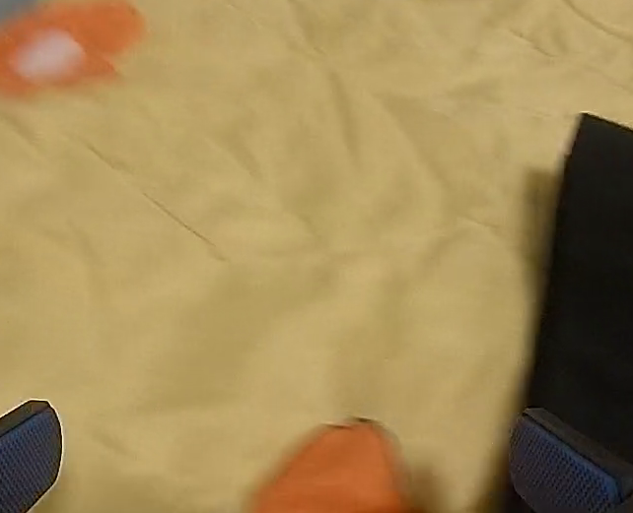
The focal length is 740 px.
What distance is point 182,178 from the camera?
0.286 metres

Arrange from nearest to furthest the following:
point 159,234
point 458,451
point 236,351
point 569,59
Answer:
point 458,451
point 236,351
point 159,234
point 569,59

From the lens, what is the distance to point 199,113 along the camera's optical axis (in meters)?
0.311

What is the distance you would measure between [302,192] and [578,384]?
12.5cm

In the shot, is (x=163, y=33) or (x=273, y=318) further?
(x=163, y=33)

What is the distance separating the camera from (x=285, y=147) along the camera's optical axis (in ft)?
0.973

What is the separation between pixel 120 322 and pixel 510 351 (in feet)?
0.428

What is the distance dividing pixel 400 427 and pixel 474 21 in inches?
9.42

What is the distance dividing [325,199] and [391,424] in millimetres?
97

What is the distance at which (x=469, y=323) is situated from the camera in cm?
23.8

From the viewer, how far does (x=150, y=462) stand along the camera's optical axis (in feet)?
0.690

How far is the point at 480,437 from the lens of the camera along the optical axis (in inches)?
8.25

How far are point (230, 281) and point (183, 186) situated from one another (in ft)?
0.173

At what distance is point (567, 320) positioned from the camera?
0.235 meters

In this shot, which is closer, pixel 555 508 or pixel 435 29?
pixel 555 508

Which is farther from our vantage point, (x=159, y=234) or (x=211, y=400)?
(x=159, y=234)

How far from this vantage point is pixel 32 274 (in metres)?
0.261

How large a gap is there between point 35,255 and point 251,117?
0.108 meters

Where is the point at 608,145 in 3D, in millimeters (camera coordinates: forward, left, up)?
(276, -117, 44)

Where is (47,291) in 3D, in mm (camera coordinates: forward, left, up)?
(255, 97, -13)

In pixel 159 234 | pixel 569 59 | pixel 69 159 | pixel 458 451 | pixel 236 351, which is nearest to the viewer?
pixel 458 451

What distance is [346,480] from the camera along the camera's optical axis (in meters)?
0.202

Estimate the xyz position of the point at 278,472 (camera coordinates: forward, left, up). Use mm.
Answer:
(205, 11, -62)
